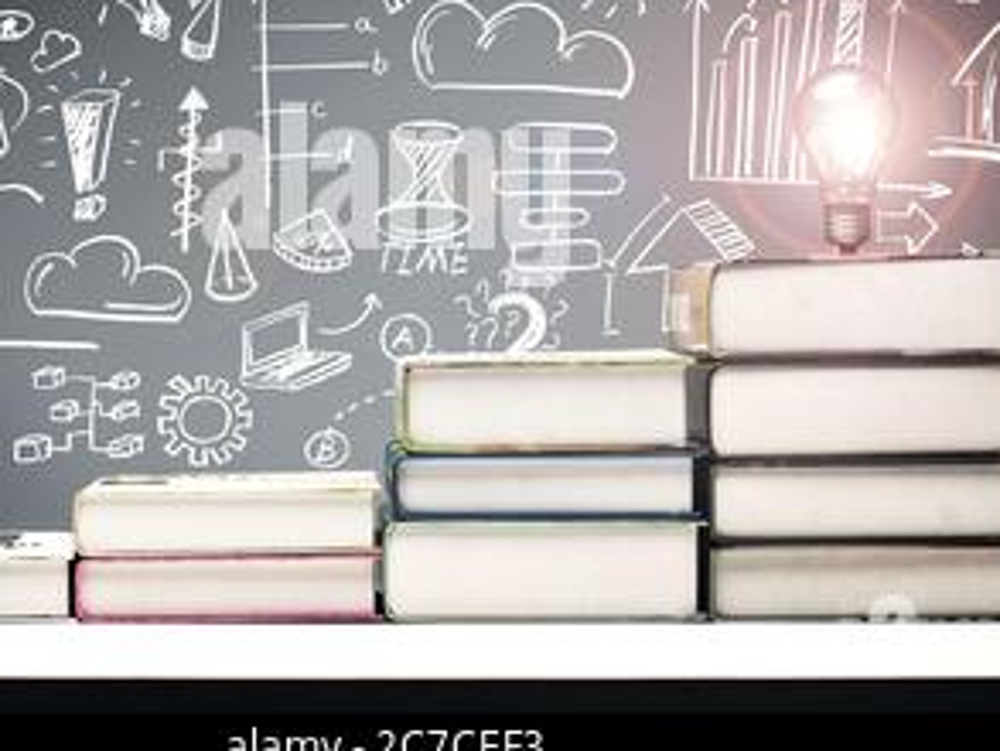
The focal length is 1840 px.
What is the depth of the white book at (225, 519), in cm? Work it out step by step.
Edge pixels: (71, 517), (378, 512)
Real size ≈ 36.5 cm
Apparent size = sqrt((378 - 71)^2 + (517 - 512)^2) = 307 px
Depth = focal length * real size / apparent size = 1840 * 36.5 / 307 = 218.8 cm
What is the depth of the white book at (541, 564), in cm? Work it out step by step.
Edge pixels: (381, 571), (701, 571)
Real size ≈ 37.8 cm
Apparent size = 701 - 381 = 320 px
Depth = focal length * real size / apparent size = 1840 * 37.8 / 320 = 217.3 cm
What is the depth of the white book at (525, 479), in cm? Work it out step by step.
Edge pixels: (392, 483), (695, 483)
Real size ≈ 36.2 cm
Apparent size = 695 - 392 = 303 px
Depth = focal length * real size / apparent size = 1840 * 36.2 / 303 = 219.8 cm
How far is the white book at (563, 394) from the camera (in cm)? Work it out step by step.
Edge pixels: (393, 404), (688, 398)
Real size ≈ 35.6 cm
Apparent size = sqrt((688 - 393)^2 + (404 - 398)^2) = 295 px
Depth = focal length * real size / apparent size = 1840 * 35.6 / 295 = 222.0 cm
